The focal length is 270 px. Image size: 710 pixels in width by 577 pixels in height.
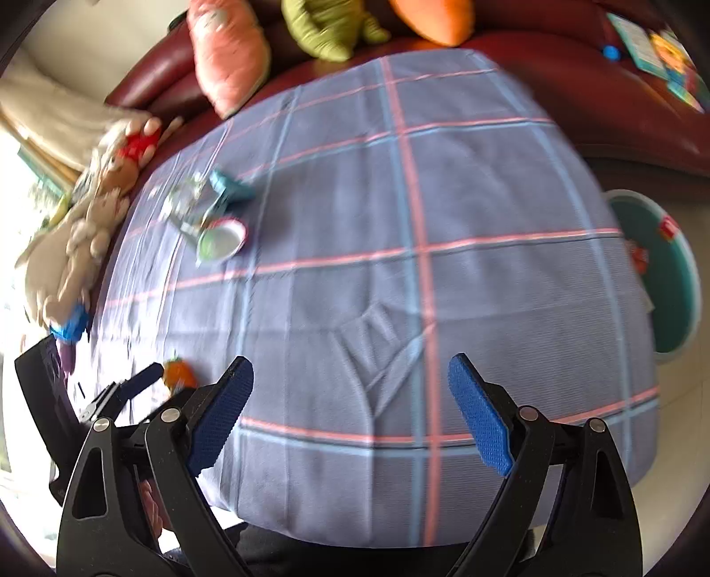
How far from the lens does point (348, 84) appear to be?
1.224ft

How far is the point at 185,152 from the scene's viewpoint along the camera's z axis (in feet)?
1.687

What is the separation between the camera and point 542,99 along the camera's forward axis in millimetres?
237

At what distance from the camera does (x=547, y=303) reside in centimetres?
16.7

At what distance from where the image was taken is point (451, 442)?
6.19 inches

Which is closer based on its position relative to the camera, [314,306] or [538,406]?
[538,406]

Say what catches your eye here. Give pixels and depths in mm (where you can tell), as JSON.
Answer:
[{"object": "round teal container", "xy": [657, 271]}, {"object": "orange wrapper", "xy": [180, 375], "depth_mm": 240}, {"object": "bowl", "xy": [222, 240], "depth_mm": 286}]

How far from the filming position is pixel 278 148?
35.3cm

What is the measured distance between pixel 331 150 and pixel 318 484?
350mm

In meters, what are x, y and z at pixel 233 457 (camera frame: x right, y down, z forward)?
(-0.111, 0.161, 0.203)

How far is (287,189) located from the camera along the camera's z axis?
306 millimetres

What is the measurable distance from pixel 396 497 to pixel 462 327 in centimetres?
13.6

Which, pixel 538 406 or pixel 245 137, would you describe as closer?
pixel 538 406

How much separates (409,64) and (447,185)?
31.1 cm

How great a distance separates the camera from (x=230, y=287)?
27.7cm

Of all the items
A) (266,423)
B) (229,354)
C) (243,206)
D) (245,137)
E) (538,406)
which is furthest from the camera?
(245,137)

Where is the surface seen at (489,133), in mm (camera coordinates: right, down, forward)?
(154, -170, 241)

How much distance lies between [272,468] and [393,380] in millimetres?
131
